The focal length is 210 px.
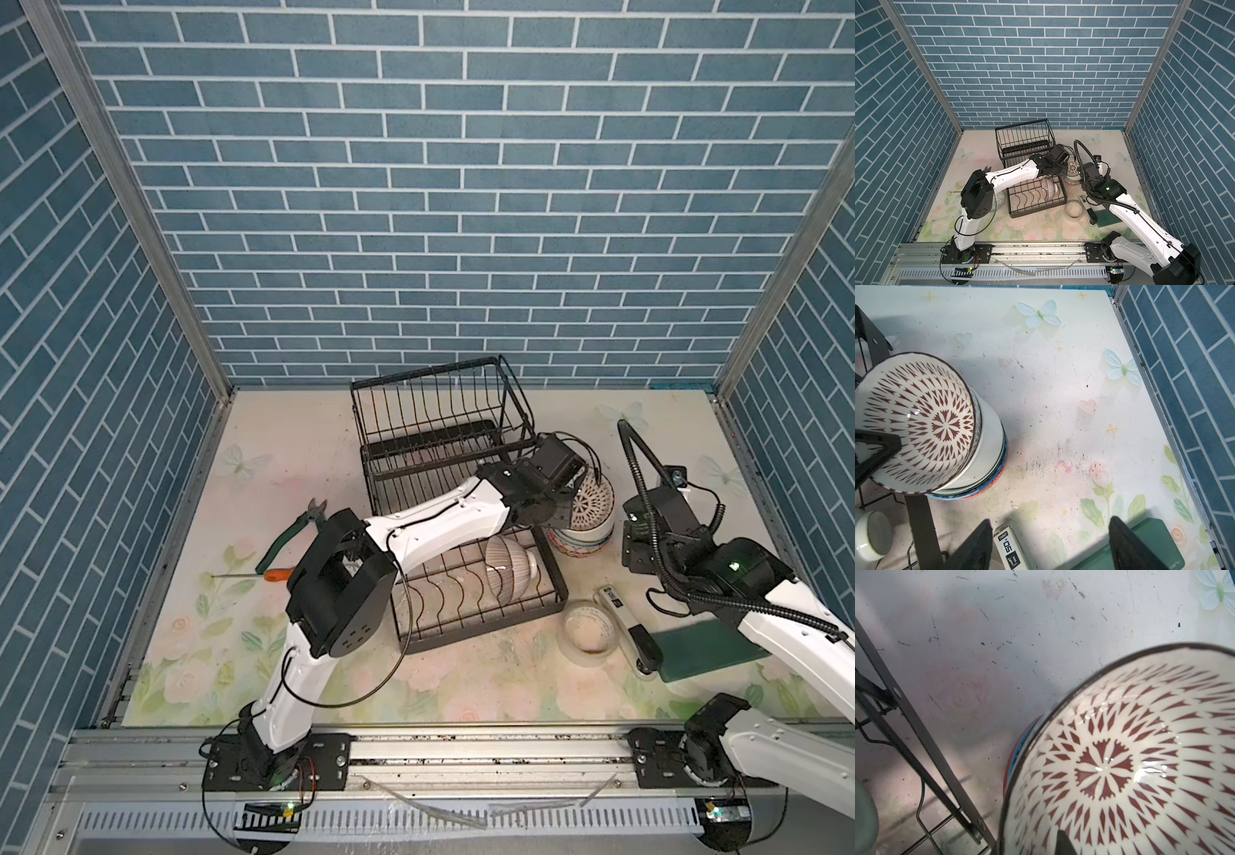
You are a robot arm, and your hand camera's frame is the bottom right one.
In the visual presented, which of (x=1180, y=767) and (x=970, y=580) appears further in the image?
(x=970, y=580)

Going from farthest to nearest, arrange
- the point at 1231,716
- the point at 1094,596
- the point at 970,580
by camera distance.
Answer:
the point at 1094,596
the point at 970,580
the point at 1231,716

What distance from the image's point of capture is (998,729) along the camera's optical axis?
0.662 feet

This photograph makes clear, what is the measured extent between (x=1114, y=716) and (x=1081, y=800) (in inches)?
1.81

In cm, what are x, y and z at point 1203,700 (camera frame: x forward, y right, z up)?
(9.3, 6.5, 0.5)

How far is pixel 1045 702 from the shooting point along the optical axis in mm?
223

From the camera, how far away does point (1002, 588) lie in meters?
0.225

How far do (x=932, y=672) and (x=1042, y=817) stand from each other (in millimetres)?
158

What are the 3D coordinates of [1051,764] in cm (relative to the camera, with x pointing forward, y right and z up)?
(10.4, 0.3, -2.4)

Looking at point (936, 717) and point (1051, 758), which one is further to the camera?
point (936, 717)

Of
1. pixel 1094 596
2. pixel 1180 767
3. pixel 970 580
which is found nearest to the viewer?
pixel 1180 767

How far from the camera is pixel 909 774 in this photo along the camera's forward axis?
170mm

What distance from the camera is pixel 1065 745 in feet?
0.347

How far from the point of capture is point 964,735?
0.190m

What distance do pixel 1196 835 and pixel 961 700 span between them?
18.8cm

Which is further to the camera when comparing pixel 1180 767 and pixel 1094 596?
pixel 1094 596

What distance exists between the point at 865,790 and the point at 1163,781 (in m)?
0.175

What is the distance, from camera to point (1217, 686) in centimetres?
8.4

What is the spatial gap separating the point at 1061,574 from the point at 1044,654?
0.098 metres

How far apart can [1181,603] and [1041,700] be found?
0.251 m

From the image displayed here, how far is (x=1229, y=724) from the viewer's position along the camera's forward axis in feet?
0.307

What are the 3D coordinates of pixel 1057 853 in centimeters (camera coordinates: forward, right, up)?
(8.0, 0.4, -5.0)

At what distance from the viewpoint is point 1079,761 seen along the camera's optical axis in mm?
113
